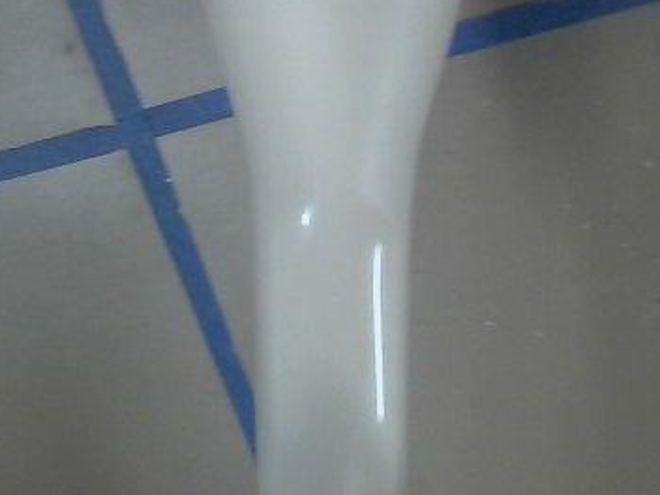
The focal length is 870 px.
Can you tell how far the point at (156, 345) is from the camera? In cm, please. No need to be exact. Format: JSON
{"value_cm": 31}
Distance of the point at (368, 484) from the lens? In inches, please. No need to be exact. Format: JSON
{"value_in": 5}
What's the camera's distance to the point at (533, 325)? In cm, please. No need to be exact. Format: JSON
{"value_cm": 31}
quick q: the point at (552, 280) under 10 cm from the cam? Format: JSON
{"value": false}
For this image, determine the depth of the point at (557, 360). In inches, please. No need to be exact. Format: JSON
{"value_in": 13}
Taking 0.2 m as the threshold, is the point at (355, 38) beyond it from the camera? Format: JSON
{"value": false}
